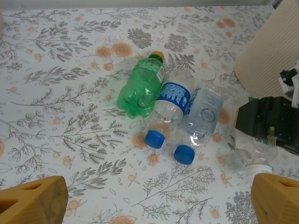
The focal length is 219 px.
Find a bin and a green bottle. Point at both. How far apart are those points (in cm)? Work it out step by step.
Bin: at (281, 44), depth ≈ 40.6 cm
Green bottle: at (142, 85), depth ≈ 35.2 cm
Gap in the image plane ≈ 27.2 cm
Depth gap = 40.6 - 35.2 = 5.4 cm
Straight-line distance = sqrt(gap in the image plane^2 + depth gap^2) = sqrt(27.2^2 + 5.4^2) = 27.7 cm
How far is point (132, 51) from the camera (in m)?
0.471
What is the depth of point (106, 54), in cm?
44.5
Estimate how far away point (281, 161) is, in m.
0.448
